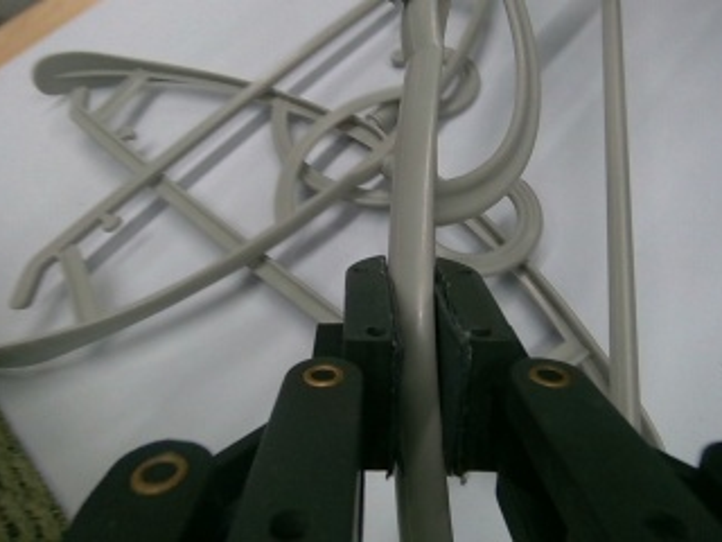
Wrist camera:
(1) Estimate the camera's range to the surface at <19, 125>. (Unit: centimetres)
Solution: ~32.8 cm.
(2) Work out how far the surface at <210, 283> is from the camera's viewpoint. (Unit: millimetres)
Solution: ~237 mm.
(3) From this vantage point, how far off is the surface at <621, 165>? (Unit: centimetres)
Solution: ~25.3 cm.
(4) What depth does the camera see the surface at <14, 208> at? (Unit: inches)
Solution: ~11.5 in.
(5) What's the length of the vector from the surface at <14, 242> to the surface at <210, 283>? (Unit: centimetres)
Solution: ~13.5 cm.
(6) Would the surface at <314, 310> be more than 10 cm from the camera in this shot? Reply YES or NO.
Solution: YES.
